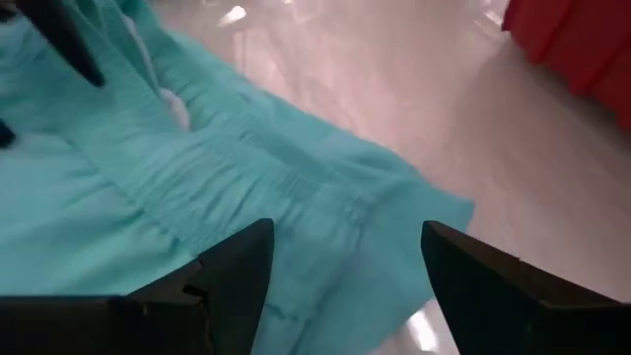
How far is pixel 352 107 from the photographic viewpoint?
0.790 feet

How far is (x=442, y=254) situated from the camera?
91 millimetres

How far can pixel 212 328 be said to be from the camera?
6.0cm

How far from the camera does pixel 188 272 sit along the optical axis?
0.07 meters

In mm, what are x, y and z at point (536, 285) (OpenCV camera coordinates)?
(44, 21, 63)

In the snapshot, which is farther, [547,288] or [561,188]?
[561,188]

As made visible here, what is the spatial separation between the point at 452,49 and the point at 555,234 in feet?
0.54

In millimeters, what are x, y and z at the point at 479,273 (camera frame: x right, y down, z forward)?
(38, 22, 74)

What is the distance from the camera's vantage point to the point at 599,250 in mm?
169

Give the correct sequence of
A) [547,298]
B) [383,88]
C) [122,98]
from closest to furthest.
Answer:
[547,298]
[122,98]
[383,88]

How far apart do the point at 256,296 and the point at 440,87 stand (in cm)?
21.6

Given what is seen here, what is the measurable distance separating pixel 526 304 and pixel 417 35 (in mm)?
267

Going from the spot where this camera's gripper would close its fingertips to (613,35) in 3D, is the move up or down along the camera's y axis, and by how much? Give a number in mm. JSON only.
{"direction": "up", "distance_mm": 89}

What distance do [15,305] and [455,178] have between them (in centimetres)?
20.5

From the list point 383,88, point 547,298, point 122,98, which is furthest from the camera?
point 383,88

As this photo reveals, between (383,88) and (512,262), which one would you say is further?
(383,88)

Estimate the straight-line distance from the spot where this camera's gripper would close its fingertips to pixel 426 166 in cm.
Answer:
11.9

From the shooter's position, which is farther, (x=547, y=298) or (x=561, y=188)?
(x=561, y=188)

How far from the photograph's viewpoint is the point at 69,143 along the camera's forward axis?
6.53 inches

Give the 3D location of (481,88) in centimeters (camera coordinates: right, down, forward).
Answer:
(12.3, -6.7, 23.7)

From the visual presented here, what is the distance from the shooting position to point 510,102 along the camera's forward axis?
8.95 inches

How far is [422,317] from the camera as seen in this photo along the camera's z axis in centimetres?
16.2

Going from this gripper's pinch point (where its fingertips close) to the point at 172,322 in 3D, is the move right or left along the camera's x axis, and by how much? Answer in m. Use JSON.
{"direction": "left", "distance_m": 0.032}

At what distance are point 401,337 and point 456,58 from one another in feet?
0.70

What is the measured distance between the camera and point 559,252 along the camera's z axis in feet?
0.56

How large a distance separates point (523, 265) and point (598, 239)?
14.7 cm

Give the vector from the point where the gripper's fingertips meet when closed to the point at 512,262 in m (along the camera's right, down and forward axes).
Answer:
(0.035, 0.001, -0.036)
